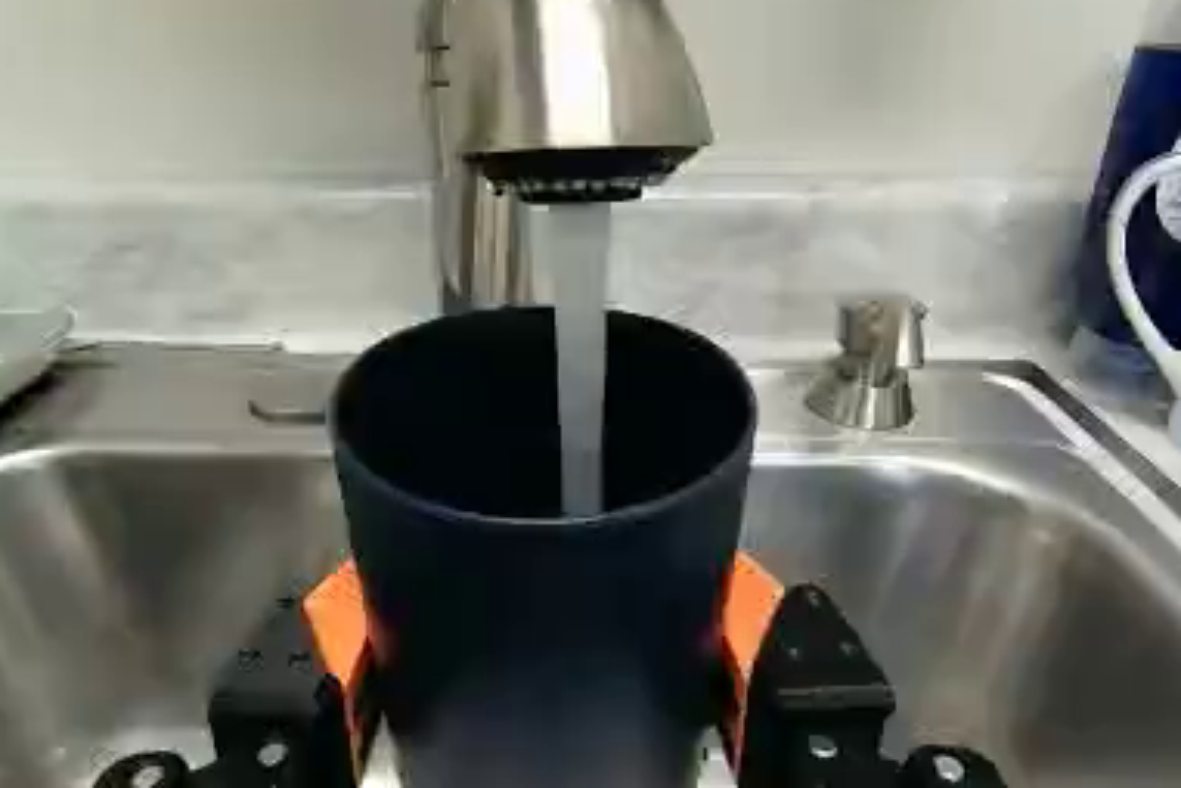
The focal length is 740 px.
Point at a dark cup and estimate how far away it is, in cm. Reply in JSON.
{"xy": [544, 640], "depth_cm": 10.3}
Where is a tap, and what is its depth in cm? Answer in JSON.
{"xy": [562, 97], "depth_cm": 12.2}
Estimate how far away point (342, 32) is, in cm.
40.7
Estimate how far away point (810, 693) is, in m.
0.124
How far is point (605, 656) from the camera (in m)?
0.107
